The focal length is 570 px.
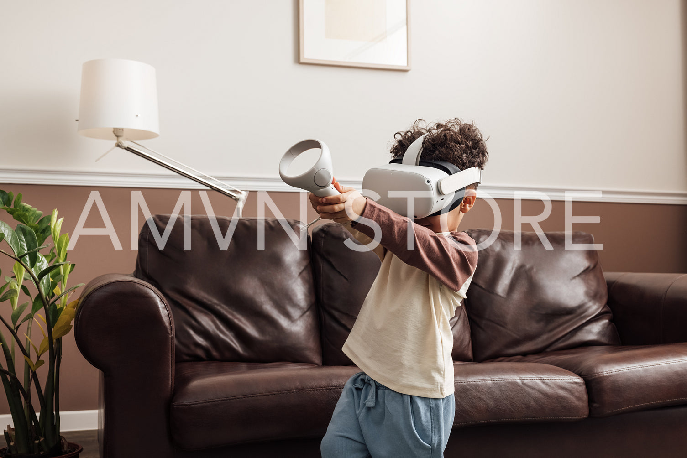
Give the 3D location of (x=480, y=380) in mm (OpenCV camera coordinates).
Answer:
(370, 409, 1537)

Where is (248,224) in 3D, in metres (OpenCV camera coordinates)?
(-0.34, -0.02, 2.01)

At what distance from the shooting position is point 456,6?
289 cm

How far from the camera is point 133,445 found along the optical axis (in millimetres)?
1389

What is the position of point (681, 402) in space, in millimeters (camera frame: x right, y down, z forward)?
(1003, 515, 1687)

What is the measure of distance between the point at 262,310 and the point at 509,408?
0.83 m

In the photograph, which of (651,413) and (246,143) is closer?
(651,413)

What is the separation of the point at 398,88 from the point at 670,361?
1.71 m

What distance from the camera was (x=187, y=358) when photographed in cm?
181

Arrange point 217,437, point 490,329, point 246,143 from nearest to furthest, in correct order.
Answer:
point 217,437 → point 490,329 → point 246,143

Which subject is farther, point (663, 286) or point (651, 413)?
point (663, 286)

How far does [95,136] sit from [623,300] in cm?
221

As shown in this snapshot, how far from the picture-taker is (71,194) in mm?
2432

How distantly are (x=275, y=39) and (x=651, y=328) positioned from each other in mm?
2007

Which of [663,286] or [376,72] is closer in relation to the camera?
[663,286]

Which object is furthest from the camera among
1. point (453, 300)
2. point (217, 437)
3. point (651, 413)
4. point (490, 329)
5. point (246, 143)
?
point (246, 143)

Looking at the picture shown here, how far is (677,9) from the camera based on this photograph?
3182 mm

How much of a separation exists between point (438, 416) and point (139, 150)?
169cm

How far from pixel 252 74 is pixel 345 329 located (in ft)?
4.34

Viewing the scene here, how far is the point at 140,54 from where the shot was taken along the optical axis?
2.51 metres

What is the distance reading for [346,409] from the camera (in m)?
1.17

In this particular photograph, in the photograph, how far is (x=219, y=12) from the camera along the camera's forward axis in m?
2.60

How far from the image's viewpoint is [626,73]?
310cm
